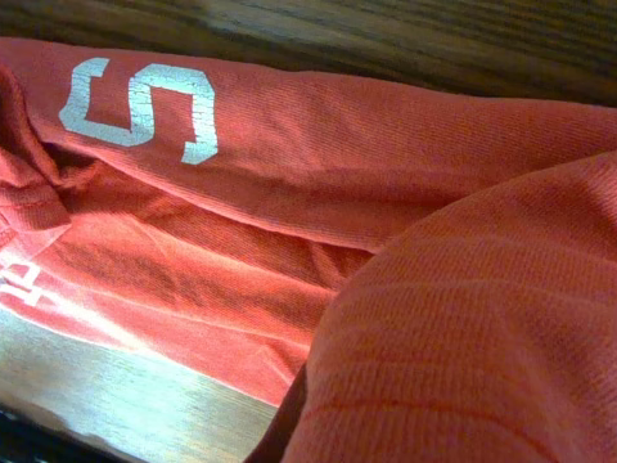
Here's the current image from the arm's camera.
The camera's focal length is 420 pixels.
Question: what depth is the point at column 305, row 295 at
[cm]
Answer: 13.5 centimeters

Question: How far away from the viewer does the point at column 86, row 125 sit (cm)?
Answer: 13.5 centimeters

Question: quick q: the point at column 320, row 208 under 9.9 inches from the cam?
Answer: yes

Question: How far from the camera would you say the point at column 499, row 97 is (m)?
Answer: 0.110 meters

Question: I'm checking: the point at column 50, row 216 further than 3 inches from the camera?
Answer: yes

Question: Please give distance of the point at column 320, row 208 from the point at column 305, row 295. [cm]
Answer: 3.1 centimeters

